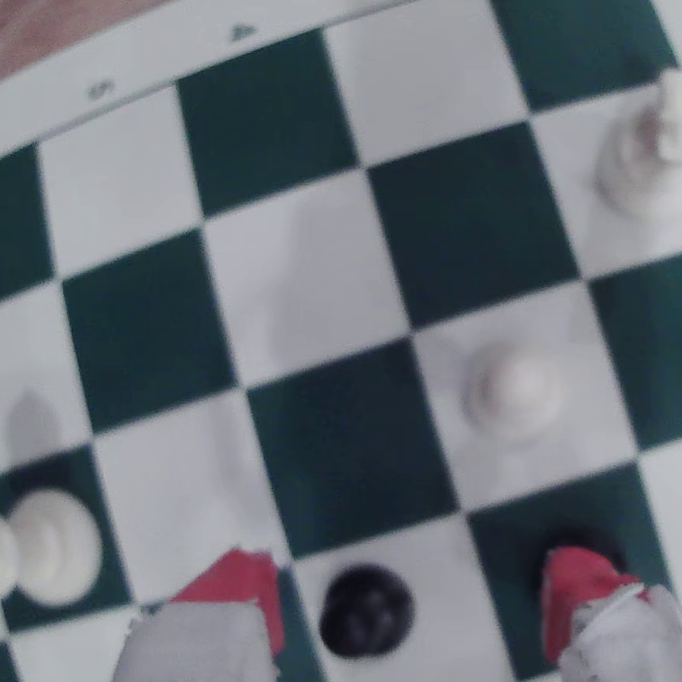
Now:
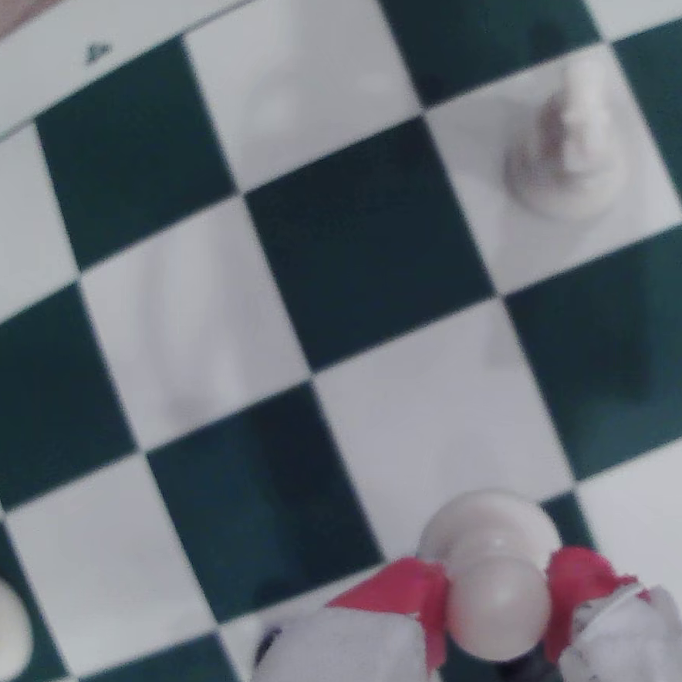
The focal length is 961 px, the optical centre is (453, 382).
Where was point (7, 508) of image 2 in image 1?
[97, 431]
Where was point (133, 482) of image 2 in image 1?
[229, 416]
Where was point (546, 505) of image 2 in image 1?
[611, 472]
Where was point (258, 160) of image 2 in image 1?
[381, 140]
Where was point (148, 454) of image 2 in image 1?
[248, 391]
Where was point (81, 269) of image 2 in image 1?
[205, 217]
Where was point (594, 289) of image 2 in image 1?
[665, 283]
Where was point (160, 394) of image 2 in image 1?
[267, 337]
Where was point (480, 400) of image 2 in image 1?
[559, 369]
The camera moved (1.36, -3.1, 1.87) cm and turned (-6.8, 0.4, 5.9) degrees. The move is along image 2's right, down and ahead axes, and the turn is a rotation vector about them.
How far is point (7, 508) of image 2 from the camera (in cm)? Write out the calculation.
Match in image 1: (97, 431)
Lens distortion: too large to triangulate
Estimated depth ≈ 17.9 cm
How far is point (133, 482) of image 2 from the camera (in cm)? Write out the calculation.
Match in image 1: (229, 416)
Lens distortion: too large to triangulate
Estimated depth ≈ 17.7 cm
